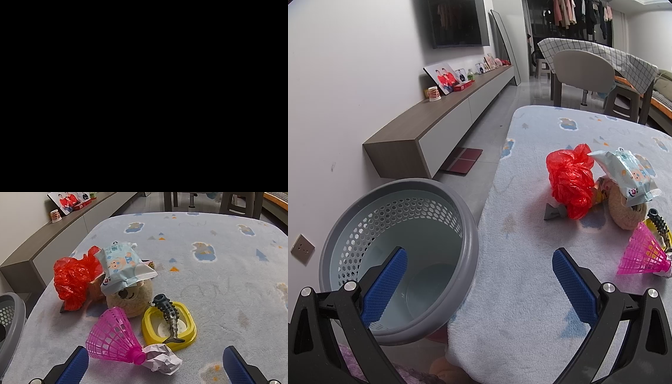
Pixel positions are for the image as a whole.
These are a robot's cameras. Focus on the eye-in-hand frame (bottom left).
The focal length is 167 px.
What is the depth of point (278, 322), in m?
0.214
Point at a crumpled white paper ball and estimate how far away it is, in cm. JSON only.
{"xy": [161, 362], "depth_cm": 16.3}
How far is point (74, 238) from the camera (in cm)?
87.5
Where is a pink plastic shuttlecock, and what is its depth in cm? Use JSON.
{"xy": [112, 337], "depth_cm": 17.3}
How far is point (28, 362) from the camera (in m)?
0.197
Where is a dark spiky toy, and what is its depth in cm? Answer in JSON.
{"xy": [168, 315], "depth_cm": 20.8}
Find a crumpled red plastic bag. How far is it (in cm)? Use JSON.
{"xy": [74, 280], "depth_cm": 22.5}
